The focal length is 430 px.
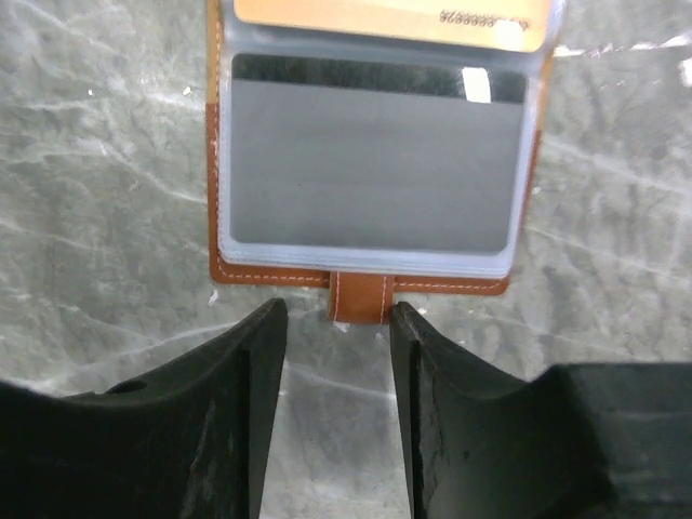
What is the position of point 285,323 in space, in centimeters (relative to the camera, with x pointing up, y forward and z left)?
(-2.4, 15.4, 2.5)

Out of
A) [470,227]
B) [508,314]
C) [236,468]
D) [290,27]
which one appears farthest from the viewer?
[508,314]

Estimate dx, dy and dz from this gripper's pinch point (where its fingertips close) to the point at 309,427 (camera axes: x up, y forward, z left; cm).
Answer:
(-5.1, 1.9, 1.5)

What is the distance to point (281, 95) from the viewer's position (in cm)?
12.2

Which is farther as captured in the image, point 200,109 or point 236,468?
point 200,109

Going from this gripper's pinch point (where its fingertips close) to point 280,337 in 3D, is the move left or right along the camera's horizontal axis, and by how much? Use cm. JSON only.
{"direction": "left", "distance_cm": 2.3}

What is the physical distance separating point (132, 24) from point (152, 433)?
121mm

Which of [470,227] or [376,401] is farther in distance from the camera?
[376,401]

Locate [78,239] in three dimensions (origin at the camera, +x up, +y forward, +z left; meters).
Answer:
(0.006, 0.142, 0.093)

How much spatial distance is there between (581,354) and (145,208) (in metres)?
0.169

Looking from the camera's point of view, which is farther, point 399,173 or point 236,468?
point 399,173

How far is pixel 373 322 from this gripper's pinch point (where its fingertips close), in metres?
0.012

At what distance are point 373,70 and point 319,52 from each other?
0.052ft

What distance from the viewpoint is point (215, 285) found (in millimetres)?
150

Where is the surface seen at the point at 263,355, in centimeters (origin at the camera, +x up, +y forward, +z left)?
(-2.8, 12.2, 2.6)

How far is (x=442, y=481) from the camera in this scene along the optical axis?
75 mm

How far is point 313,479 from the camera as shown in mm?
176

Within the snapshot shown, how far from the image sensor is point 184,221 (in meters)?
0.142

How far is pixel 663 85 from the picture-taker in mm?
137

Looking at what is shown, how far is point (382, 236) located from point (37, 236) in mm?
116

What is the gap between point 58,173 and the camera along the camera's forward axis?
136mm

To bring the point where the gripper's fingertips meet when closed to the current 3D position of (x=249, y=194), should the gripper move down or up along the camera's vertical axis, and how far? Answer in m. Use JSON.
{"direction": "up", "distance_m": 0.036}

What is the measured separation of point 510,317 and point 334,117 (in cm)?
9.7

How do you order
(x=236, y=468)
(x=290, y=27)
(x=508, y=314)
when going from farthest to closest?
1. (x=508, y=314)
2. (x=290, y=27)
3. (x=236, y=468)

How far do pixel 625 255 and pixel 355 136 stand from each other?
4.26 inches

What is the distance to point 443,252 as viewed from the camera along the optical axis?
0.455 ft

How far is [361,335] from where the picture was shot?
0.158 meters
